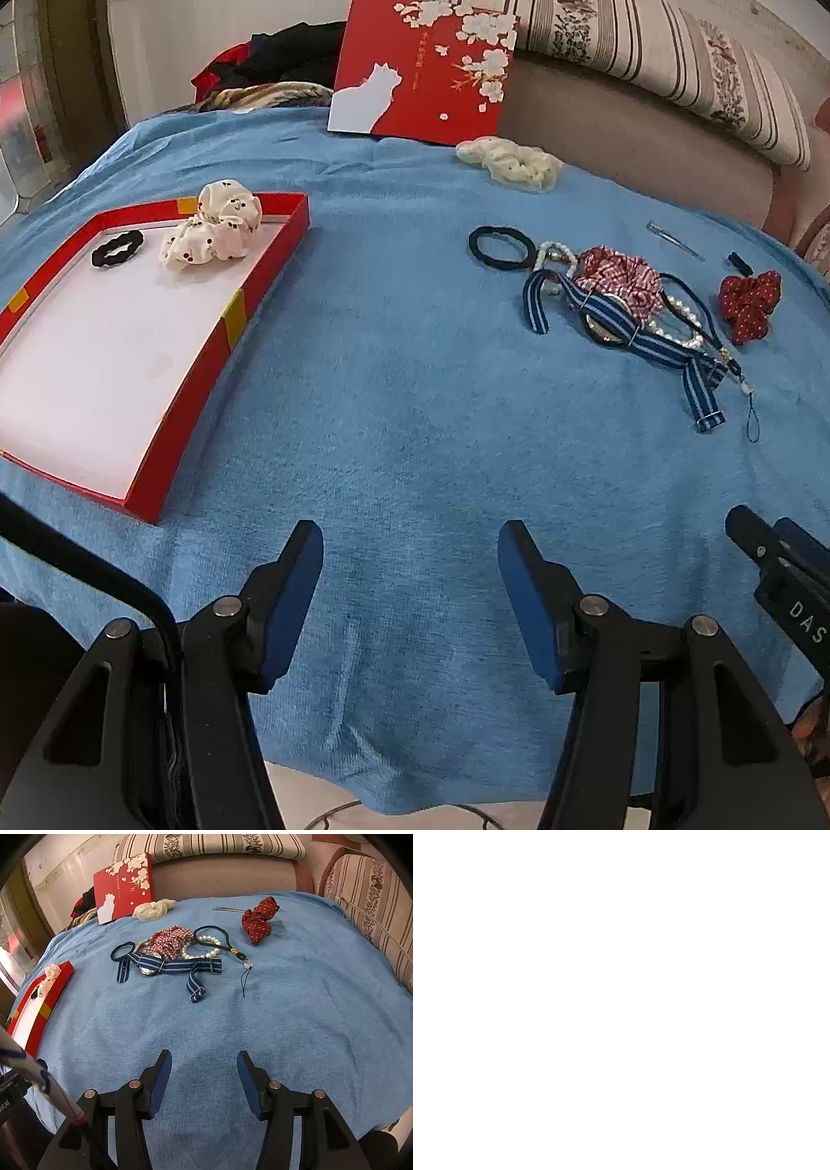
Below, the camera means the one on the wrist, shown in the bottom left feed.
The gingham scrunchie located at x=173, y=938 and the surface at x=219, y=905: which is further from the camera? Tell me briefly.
the surface at x=219, y=905
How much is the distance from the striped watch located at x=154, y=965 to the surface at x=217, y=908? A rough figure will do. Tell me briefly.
Roughly 0.25 meters in a straight line.
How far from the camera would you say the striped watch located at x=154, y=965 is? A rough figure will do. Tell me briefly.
The striped watch located at x=154, y=965 sits about 0.22 meters away.
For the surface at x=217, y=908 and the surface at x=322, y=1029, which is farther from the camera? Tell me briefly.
The more distant is the surface at x=217, y=908.
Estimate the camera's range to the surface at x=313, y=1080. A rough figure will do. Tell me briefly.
Roughly 0.11 meters.
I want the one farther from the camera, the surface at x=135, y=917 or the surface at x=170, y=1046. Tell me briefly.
Looks like the surface at x=135, y=917.
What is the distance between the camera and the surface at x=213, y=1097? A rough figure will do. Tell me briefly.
Around 0.12 meters.
